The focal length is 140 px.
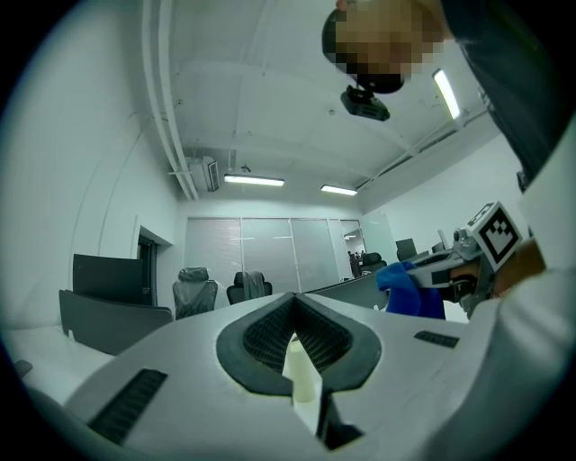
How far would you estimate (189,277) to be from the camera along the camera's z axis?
118.8cm

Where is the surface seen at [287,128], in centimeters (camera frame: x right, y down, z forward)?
(-7.5, -188.8, 222.6)

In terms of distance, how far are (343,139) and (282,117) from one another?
139.5cm

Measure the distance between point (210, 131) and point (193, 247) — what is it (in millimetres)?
2221

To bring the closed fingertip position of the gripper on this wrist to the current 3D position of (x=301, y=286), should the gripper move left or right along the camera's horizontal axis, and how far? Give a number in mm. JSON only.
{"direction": "right", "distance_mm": 207}

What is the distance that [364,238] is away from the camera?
165.84 inches

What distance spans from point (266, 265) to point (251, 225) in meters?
0.930

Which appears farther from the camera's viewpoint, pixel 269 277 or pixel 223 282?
pixel 269 277

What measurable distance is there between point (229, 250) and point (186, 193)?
1492mm

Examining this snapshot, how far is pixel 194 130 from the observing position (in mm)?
1784

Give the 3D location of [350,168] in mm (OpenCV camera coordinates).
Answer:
(1567, -1581, 3280)

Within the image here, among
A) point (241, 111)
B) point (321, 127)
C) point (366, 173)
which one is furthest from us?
point (366, 173)

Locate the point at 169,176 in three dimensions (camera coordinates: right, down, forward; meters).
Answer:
(-2.229, -0.957, 1.902)

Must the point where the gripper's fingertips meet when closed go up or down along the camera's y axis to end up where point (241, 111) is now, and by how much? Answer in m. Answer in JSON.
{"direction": "up", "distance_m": 1.982}

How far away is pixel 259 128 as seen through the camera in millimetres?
2145

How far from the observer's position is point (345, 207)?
4241 mm

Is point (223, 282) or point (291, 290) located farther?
point (291, 290)

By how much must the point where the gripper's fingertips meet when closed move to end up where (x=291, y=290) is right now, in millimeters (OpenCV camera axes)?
(-16, 1305, 2698)

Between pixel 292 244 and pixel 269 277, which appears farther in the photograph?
pixel 292 244

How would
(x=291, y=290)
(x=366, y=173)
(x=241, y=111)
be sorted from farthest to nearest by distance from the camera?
1. (x=366, y=173)
2. (x=291, y=290)
3. (x=241, y=111)

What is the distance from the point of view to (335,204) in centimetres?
409.7

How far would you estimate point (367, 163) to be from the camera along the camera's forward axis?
3.293 meters

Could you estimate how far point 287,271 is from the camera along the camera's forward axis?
2.903 m

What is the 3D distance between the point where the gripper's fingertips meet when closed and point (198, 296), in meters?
1.555

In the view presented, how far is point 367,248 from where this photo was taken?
4.082m

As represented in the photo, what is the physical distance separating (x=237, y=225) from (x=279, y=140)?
6.540ft

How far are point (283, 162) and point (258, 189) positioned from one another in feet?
2.987
